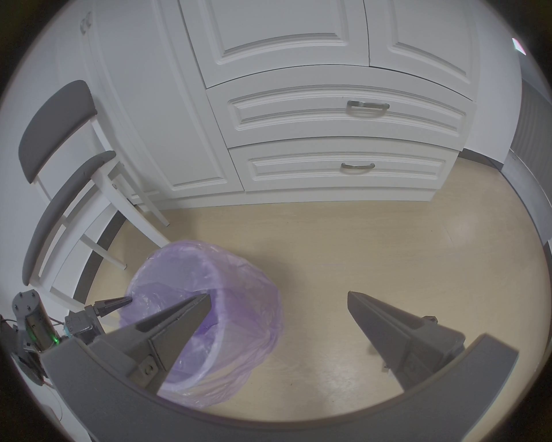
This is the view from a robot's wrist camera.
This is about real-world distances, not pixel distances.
Please compute the straight-line distance between pixel [310, 168] and pixel [223, 268]. Reply in plain English. About 39 cm.
Compute the norm of the vector from pixel [333, 262] to pixel [323, 98]. Reply in plain English. That's roughly 44 cm.
Estimate the camera's range to pixel [168, 200]. Reply in plain English. About 67 cm from the camera.
Pixel [223, 268] — depth? Reply in plain English. The camera is 21 cm from pixel [223, 268].
